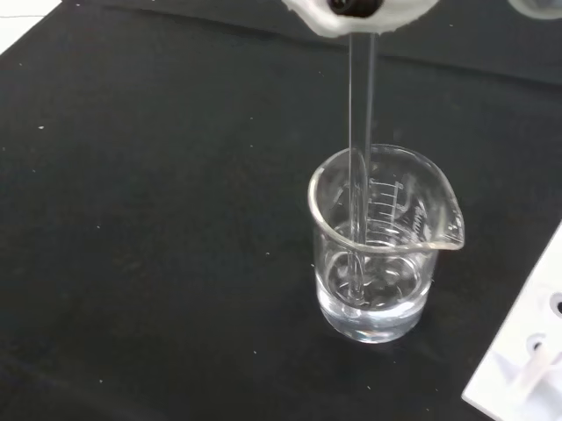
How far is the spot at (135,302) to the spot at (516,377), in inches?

8.9 inches

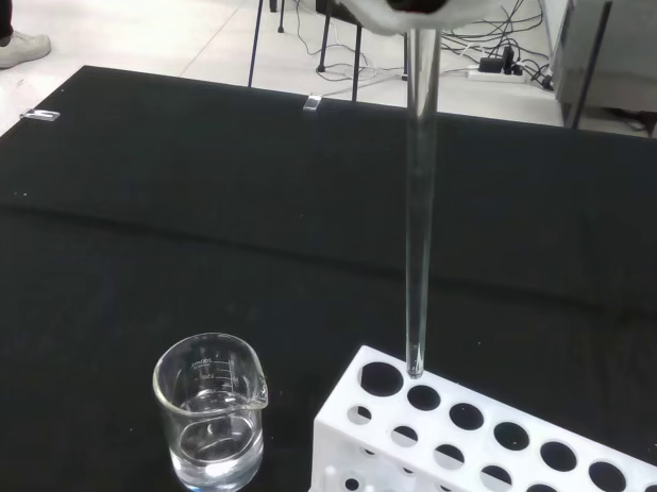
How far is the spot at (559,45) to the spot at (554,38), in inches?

13.4 inches

